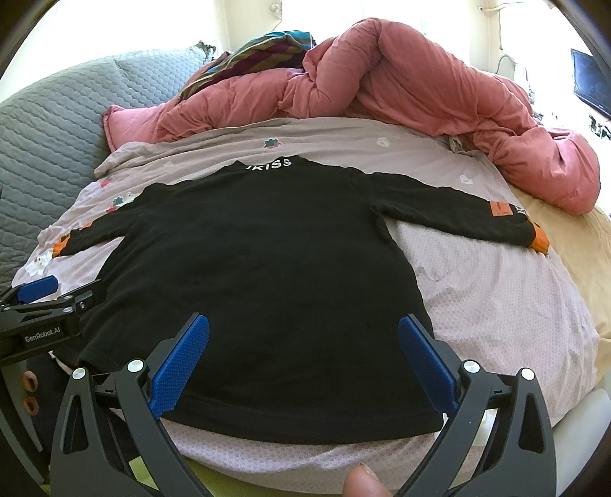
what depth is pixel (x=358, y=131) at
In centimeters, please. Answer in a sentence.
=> Pixel (x=358, y=131) sits 56.7 cm from the camera.
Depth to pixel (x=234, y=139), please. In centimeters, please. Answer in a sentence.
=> In camera coordinates, pixel (x=234, y=139) has a depth of 60.9 cm.
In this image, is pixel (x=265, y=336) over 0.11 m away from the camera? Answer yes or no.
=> yes
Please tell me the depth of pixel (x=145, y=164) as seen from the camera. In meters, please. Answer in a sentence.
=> The distance from the camera to pixel (x=145, y=164) is 0.594 m.
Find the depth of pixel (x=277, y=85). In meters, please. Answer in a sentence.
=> Pixel (x=277, y=85) appears at a camera distance of 0.565 m.
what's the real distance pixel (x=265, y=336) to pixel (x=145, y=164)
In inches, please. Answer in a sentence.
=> Measured point to point, pixel (x=265, y=336) and pixel (x=145, y=164) are 28.3 in apart.
